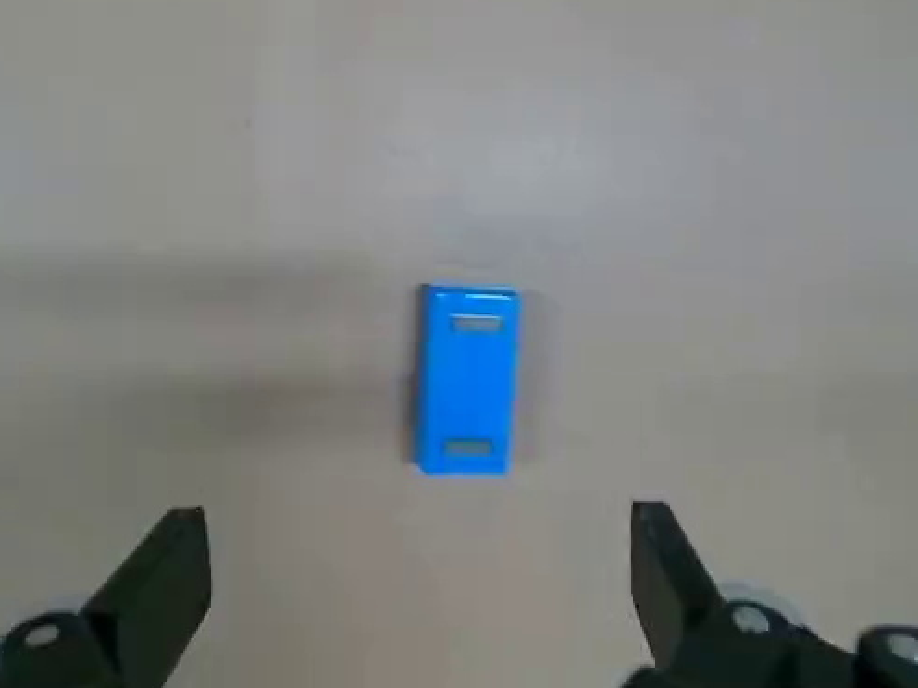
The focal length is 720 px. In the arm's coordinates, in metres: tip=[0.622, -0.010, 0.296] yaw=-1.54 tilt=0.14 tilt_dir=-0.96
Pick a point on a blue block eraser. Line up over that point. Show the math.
Blue block eraser: at (469, 322)
Where the gripper would land: (399, 328)
Offset right in the image ≈ 0.039 m
Offset up in the image ≈ 0.007 m
Image right, in the arm's axes = (cos(yaw), sin(yaw)) = (cos(-1.54), sin(-1.54)) = (0.031, -1.000)
Image up, in the arm's axes = (-sin(yaw), cos(yaw)) = (1.000, 0.031)
Move = offset right × image right + offset up × image up = 0.039 × (0.031, -1.000) + 0.007 × (1.000, 0.031) = (0.008, -0.039) m
New position = tip + move = (0.622, -0.010) + (0.008, -0.039) = (0.630, -0.049) m
Distance to move = √(0.008² + (-0.039)²) = 0.040 m
Lined up before moving (within 0.02 m)? 0.040 ≥ 0.02, so no
